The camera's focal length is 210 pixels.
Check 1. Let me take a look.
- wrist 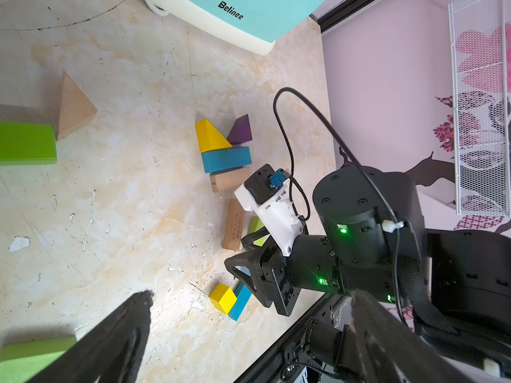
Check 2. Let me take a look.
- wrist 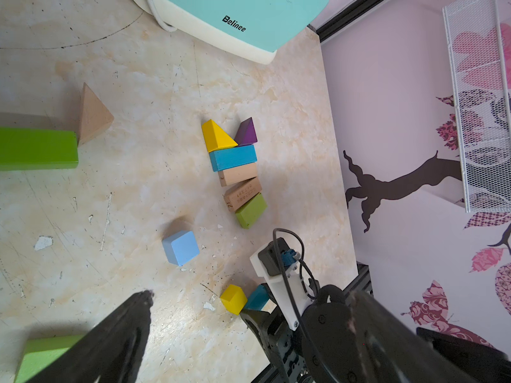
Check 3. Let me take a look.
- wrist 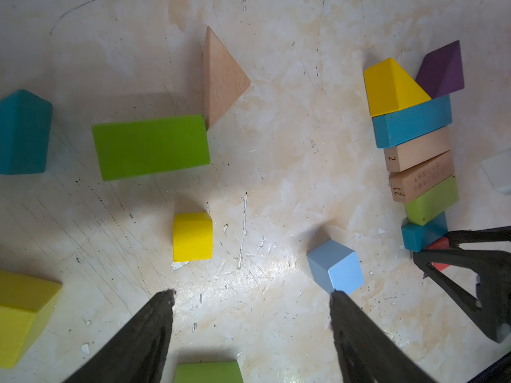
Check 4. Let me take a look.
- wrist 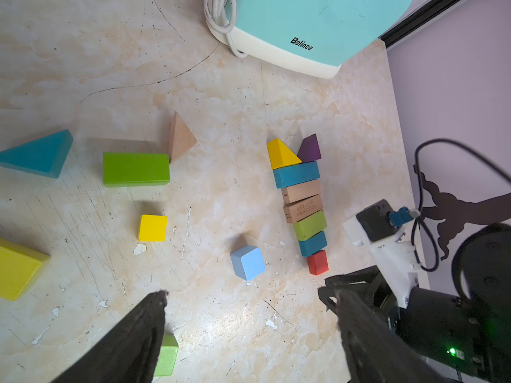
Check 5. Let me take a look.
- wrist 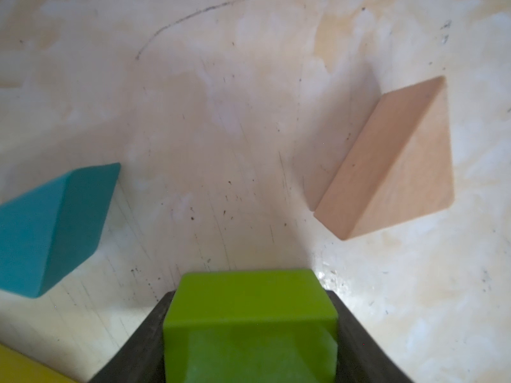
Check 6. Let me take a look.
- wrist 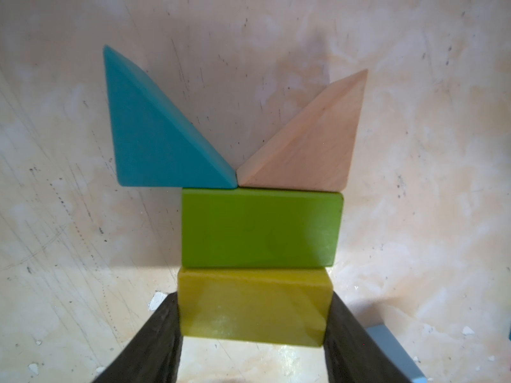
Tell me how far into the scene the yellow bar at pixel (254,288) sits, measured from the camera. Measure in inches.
3.1
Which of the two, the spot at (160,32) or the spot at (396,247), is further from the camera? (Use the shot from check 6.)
spot at (396,247)
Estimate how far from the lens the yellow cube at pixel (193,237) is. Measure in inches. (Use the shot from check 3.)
5.4
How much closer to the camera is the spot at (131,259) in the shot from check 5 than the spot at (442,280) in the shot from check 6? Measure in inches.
1.7
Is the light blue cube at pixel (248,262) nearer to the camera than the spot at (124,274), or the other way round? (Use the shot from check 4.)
spot at (124,274)
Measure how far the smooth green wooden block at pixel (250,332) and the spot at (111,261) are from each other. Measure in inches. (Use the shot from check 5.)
2.6
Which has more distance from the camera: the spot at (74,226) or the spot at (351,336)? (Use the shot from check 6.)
spot at (74,226)
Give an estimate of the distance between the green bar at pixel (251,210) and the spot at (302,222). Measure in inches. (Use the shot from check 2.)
6.9
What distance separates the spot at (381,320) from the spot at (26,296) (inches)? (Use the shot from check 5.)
5.8
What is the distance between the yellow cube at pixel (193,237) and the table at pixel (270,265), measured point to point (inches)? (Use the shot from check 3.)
3.1
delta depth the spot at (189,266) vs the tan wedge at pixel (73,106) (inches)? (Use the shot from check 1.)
4.3
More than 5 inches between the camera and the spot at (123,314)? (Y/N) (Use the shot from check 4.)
Y
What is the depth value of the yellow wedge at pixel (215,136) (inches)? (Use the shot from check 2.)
12.3
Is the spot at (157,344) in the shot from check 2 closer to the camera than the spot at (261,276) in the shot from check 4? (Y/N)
Y
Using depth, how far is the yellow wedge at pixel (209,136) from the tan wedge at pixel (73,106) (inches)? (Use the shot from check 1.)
5.9
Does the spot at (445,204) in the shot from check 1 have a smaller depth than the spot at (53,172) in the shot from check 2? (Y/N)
N
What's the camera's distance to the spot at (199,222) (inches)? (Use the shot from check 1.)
12.2
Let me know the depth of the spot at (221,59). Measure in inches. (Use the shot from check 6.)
3.5
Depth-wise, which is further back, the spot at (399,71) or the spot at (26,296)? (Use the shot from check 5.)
spot at (399,71)
